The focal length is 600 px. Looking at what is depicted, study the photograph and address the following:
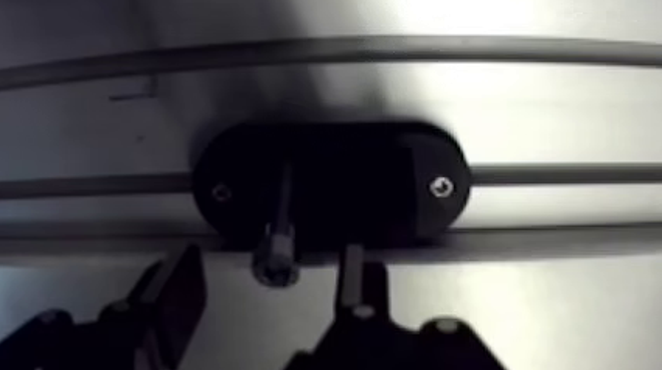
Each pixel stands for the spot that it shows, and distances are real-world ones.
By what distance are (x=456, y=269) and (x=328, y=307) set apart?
0.05 m

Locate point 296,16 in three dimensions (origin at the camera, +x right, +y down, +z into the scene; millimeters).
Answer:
(-12, -58, 200)

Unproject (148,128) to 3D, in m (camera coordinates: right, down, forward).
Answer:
(-0.070, -0.022, 0.221)

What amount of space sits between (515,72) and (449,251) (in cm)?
7.4

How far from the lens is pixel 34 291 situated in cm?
24.9

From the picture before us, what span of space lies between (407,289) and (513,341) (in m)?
0.06

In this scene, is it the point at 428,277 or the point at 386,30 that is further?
the point at 428,277

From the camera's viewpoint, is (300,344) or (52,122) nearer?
(52,122)

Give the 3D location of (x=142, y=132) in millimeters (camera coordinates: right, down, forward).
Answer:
(-73, -20, 223)

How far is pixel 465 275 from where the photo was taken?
23.0 centimetres

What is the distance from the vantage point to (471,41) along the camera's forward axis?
204 mm

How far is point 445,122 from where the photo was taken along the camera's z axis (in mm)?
215

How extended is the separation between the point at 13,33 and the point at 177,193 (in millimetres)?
95

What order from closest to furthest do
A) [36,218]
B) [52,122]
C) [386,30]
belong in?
[386,30] < [52,122] < [36,218]

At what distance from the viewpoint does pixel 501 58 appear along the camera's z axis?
205 mm

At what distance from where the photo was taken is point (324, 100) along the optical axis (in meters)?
0.21

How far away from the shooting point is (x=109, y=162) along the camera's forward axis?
0.23m

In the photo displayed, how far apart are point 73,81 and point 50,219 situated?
0.221 ft

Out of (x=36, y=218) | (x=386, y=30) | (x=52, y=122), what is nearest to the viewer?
(x=386, y=30)

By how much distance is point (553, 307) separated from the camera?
0.24 meters

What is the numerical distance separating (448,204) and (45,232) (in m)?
0.18

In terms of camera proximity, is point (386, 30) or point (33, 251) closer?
point (386, 30)

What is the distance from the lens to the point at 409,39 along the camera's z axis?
20.5 cm
